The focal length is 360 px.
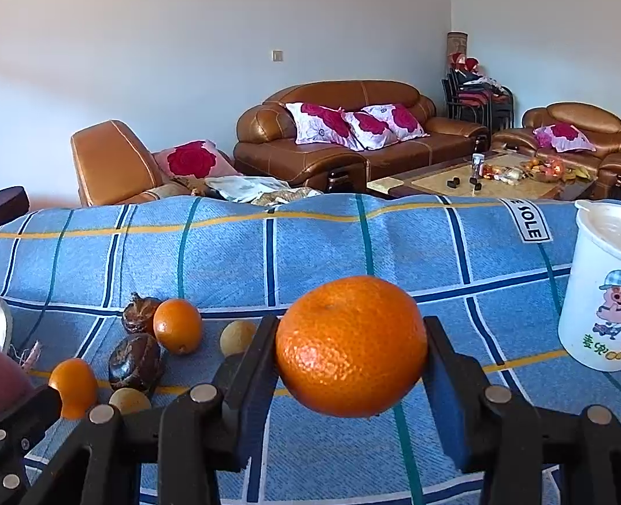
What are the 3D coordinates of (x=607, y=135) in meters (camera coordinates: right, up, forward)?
(2.750, 1.068, 2.308)

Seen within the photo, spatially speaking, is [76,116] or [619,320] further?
[76,116]

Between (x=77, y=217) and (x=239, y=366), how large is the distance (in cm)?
33.7

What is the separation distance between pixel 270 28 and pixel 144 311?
282.1cm

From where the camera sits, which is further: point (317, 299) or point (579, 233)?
point (579, 233)

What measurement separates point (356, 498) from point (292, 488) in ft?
0.105

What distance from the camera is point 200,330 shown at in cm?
24.1

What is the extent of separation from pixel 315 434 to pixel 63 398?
16.0 centimetres

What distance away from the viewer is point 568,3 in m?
2.305

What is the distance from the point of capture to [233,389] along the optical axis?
7.9cm

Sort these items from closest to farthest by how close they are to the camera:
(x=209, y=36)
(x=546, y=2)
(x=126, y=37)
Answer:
1. (x=126, y=37)
2. (x=209, y=36)
3. (x=546, y=2)

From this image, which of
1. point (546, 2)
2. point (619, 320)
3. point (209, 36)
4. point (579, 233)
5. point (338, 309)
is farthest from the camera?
point (546, 2)

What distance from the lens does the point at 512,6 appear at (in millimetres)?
2854

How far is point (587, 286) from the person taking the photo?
176 millimetres

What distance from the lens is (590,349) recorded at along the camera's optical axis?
181 millimetres

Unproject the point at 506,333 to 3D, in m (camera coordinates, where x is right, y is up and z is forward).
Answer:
(0.145, -0.063, 0.231)

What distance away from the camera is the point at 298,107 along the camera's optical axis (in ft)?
7.779

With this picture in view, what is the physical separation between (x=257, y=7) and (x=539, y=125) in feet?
9.415

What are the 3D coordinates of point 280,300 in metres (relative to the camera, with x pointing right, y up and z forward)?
(-0.024, -0.038, 0.280)

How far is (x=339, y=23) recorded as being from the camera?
8.967ft

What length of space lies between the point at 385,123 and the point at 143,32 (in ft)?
6.445

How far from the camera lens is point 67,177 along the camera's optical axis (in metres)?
1.939

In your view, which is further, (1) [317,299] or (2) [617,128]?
(2) [617,128]
